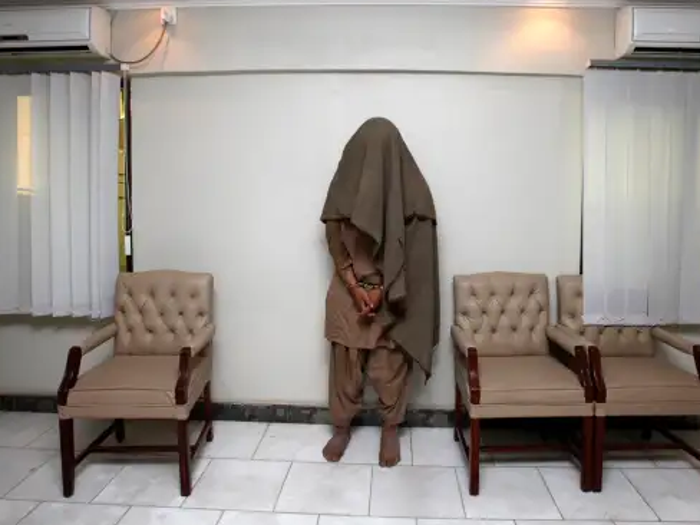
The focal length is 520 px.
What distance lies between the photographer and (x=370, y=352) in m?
2.76

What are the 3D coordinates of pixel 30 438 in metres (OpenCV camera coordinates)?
(-1.81, 0.99, 3.04)

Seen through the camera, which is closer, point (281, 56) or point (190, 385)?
point (190, 385)

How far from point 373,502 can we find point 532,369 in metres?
0.99

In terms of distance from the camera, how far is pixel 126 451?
2.50 metres

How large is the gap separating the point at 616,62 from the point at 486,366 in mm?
1829

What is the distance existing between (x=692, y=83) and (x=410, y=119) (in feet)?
5.08

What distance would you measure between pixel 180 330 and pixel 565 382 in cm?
201

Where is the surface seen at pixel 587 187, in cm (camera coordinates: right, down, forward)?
(132, -42, 286)

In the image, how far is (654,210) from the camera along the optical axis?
2.84 meters

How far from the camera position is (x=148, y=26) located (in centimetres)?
307

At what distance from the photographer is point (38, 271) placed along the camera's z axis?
3.13m

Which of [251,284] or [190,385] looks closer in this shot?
[190,385]

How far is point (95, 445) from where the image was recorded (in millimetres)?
2617

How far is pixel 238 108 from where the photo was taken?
3.09 metres

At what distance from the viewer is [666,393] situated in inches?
93.9

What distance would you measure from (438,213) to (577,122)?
960 millimetres

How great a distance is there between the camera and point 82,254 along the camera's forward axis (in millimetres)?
3081

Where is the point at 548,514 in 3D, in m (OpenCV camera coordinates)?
(0.86, 1.09, 2.25)

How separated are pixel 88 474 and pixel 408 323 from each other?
1.75 metres

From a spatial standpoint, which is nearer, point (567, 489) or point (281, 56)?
point (567, 489)
